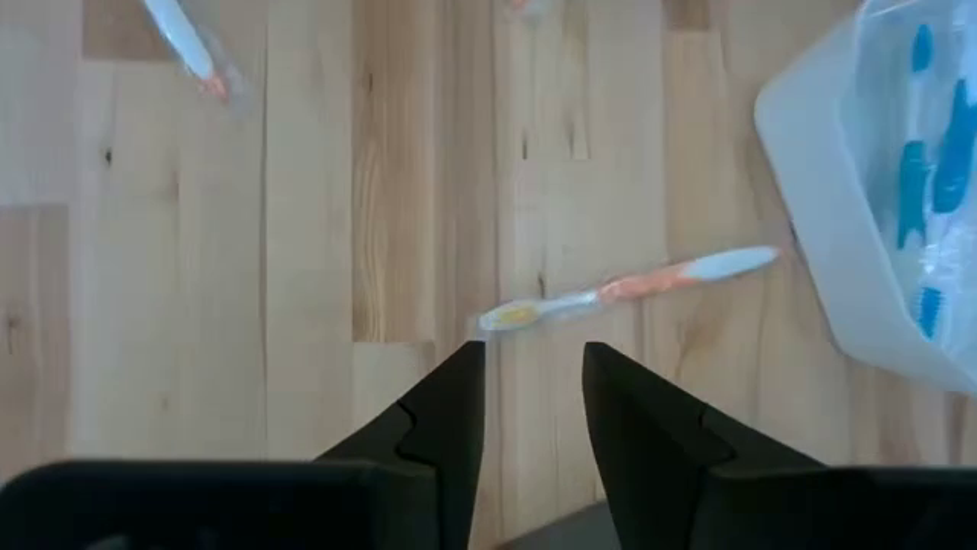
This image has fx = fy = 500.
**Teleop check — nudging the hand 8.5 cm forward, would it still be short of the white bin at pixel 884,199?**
yes

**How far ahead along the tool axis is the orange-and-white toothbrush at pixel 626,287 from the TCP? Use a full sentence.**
Measured along the approach axis, the fingertips are short of the orange-and-white toothbrush at pixel 626,287 by 16.1 cm.

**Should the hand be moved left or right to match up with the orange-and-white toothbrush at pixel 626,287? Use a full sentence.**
To grasp the orange-and-white toothbrush at pixel 626,287, the jaws have to slide right.

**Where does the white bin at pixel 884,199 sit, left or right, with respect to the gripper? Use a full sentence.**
Measured against the claw, the white bin at pixel 884,199 lies right.

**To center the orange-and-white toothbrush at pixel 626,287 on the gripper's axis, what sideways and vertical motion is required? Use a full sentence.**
The sideways and vertical offset from the gripper's axis to the orange-and-white toothbrush at pixel 626,287 is 6.6 cm right and 4.7 cm down.

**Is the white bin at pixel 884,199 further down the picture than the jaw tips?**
No.

